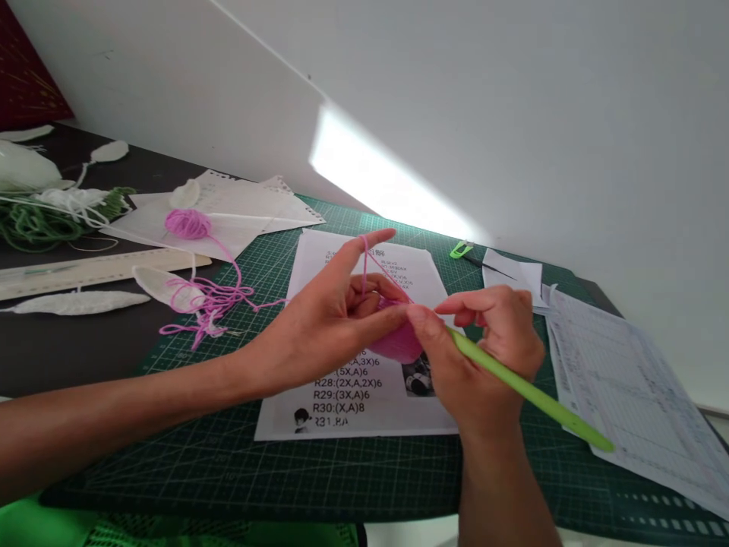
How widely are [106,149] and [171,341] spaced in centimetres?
37.3

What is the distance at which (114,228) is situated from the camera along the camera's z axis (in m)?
0.228

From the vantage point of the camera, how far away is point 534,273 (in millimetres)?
429

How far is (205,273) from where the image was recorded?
0.237 metres

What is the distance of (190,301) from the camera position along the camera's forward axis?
20.6cm

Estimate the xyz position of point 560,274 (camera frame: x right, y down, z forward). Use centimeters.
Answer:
(37.9, 0.1, 49.4)

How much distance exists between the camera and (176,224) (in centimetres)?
23.3

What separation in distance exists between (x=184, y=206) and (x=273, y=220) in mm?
109

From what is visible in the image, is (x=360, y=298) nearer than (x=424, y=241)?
Yes

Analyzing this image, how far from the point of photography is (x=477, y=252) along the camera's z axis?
0.453m

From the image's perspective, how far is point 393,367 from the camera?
0.230m

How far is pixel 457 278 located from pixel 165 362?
14.21 inches

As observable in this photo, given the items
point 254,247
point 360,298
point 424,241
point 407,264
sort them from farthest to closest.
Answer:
point 424,241 > point 407,264 > point 254,247 > point 360,298

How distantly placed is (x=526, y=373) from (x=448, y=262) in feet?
0.944

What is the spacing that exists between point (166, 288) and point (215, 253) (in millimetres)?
66

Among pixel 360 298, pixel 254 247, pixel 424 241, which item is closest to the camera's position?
pixel 360 298

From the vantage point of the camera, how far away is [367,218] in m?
0.412

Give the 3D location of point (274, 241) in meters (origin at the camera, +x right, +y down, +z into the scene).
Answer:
(-0.116, -0.054, 0.301)

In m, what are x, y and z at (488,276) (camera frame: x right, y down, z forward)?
(0.196, 0.007, 0.396)

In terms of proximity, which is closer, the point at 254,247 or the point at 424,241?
the point at 254,247

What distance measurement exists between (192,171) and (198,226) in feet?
0.583

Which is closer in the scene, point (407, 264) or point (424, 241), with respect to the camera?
point (407, 264)

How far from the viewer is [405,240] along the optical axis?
1.332 ft
